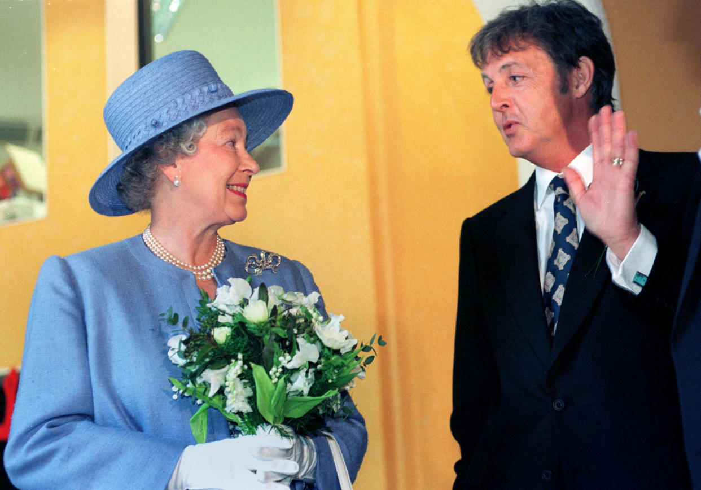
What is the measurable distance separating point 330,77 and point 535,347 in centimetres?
166

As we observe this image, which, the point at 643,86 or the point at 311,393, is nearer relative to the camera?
the point at 311,393

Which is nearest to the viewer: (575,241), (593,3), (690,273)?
(690,273)

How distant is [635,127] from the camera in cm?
281

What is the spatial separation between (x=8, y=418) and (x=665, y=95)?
2.93 meters

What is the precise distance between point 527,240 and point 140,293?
3.50 ft

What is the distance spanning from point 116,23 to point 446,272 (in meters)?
1.91

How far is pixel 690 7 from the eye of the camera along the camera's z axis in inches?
110

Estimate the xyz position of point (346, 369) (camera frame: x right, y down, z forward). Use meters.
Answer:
(-0.01, 0.28, 1.72)

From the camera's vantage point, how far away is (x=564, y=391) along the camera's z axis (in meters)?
1.90

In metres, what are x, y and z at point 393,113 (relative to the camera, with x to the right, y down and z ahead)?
(0.18, -0.55, 3.13)

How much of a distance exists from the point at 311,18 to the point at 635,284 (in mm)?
1983

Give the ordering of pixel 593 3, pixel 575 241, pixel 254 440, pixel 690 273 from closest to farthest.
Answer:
1. pixel 690 273
2. pixel 254 440
3. pixel 575 241
4. pixel 593 3

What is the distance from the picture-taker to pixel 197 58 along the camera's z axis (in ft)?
6.91

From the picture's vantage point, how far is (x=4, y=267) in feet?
10.6

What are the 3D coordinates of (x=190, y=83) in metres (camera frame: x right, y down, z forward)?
(-0.43, -0.44, 2.04)

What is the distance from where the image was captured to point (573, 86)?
2.26m

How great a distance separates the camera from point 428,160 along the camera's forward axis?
3.15 m

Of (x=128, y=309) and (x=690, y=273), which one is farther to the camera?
(x=128, y=309)

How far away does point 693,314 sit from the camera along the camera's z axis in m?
1.42

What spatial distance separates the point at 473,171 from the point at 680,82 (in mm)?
865

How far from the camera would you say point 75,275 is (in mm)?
1898
